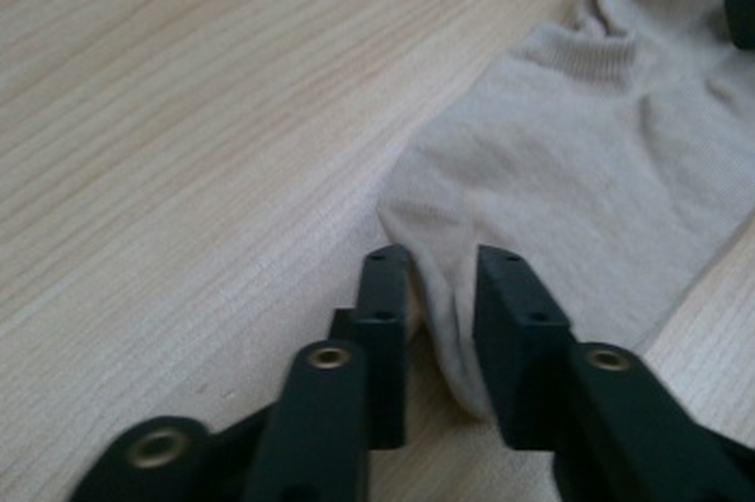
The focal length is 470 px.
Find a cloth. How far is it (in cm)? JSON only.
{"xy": [594, 164], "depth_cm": 12.1}
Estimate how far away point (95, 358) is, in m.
0.12
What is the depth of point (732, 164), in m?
0.14
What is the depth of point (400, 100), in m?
0.15
